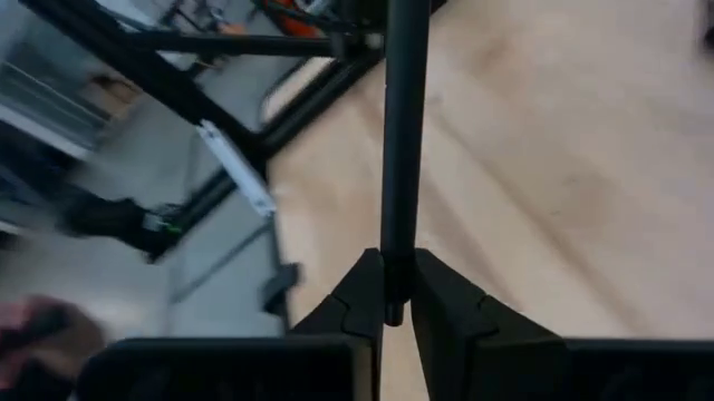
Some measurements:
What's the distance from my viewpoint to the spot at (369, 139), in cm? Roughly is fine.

The spot at (369, 139) sits about 42cm away.

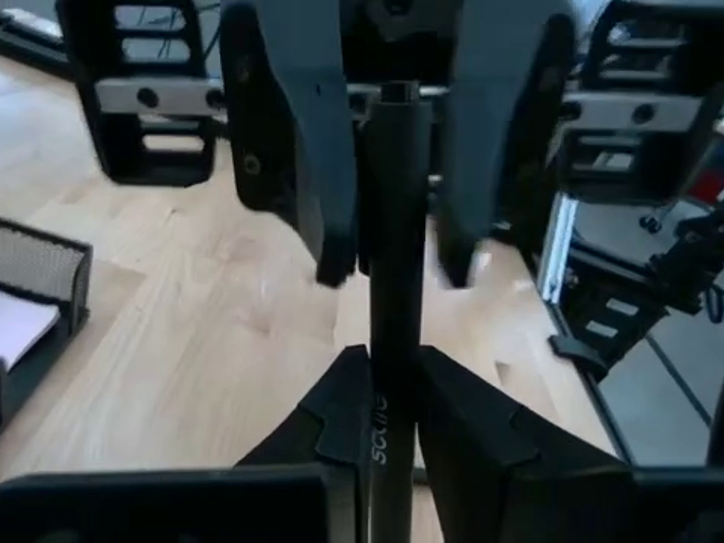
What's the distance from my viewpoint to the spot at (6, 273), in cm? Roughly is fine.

The spot at (6, 273) sits about 26cm away.

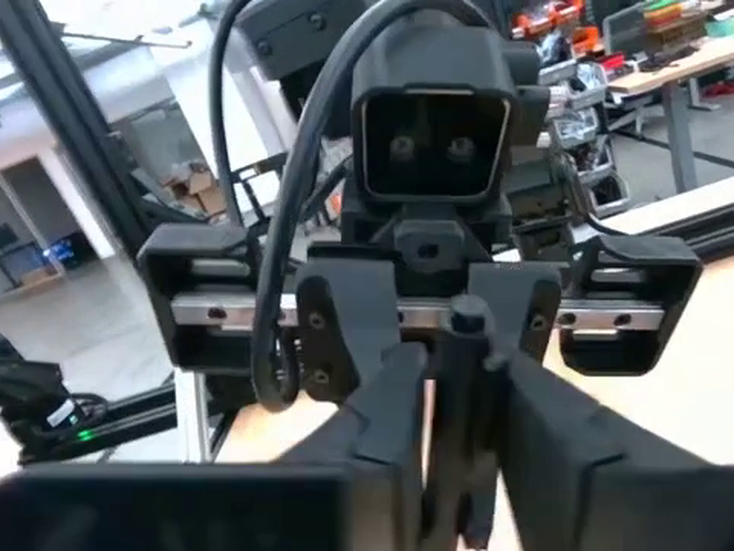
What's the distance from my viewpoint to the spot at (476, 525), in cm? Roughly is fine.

The spot at (476, 525) sits about 11cm away.

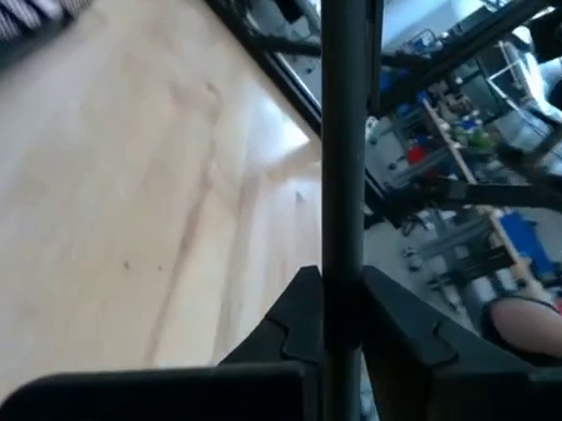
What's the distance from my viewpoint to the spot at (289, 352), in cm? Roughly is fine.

The spot at (289, 352) sits about 6cm away.

